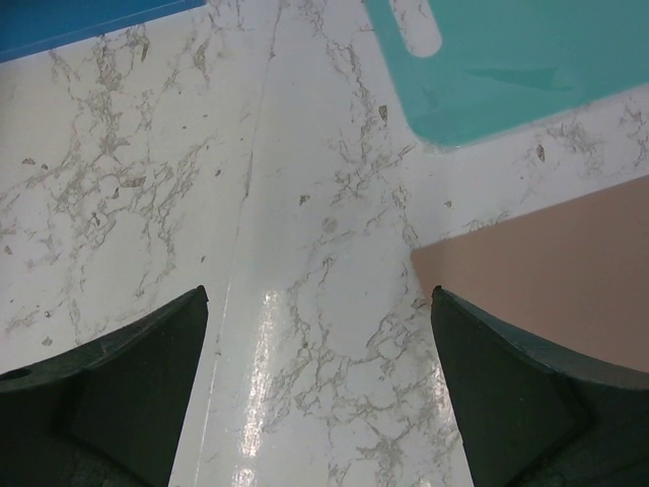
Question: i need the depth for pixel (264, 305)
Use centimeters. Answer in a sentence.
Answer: Measured from the camera, pixel (264, 305) is 33.1 centimeters away.

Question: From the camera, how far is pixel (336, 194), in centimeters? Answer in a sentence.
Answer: From the viewpoint of this photo, pixel (336, 194) is 33.4 centimeters away.

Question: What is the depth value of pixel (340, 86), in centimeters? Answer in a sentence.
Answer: Seen from the camera, pixel (340, 86) lies at a depth of 34.9 centimeters.

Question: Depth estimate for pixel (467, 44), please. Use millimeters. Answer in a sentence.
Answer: The camera sees pixel (467, 44) at a depth of 333 millimeters.

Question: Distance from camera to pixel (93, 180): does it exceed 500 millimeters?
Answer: No.

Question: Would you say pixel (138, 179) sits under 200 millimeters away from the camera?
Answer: No.

